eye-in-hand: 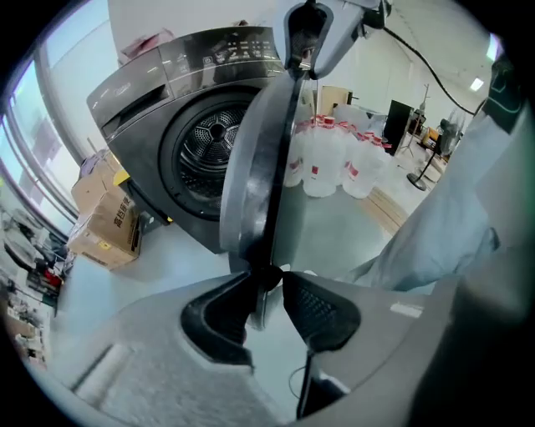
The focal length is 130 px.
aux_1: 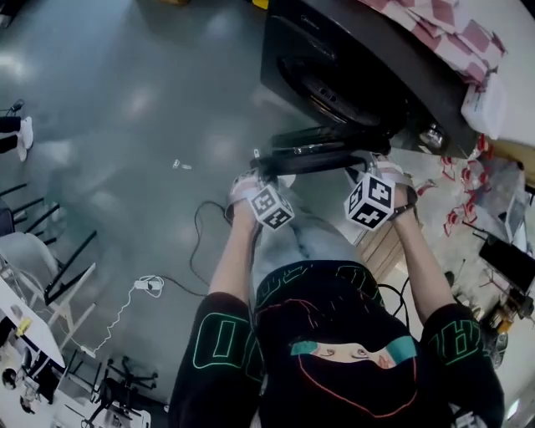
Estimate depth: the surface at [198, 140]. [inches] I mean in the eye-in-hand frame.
11.8
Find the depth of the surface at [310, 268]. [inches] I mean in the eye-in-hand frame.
24.9
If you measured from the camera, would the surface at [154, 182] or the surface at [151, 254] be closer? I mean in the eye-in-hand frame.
surface at [154, 182]
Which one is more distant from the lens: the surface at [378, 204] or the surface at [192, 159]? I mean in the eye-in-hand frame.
surface at [378, 204]
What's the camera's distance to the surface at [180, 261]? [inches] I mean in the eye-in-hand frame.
29.0
